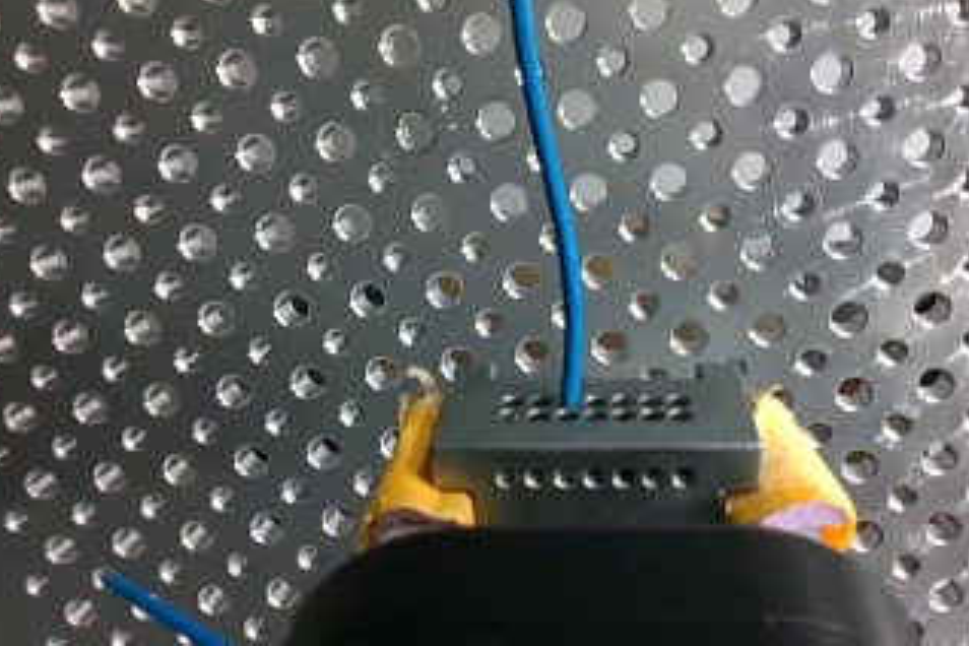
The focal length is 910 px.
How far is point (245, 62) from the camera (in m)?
0.22
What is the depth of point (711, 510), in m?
0.12
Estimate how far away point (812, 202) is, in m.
0.22
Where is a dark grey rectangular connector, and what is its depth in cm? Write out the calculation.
Position in the image: (635, 458)
Opposite edges: (434, 444), (757, 444)
Size in the image = 757 - 434 = 323 px
Actual size ≈ 4.1 cm
Distance from the camera = focal length * actual size / size in the image = 910 * 4.1 / 323 = 11.6 cm
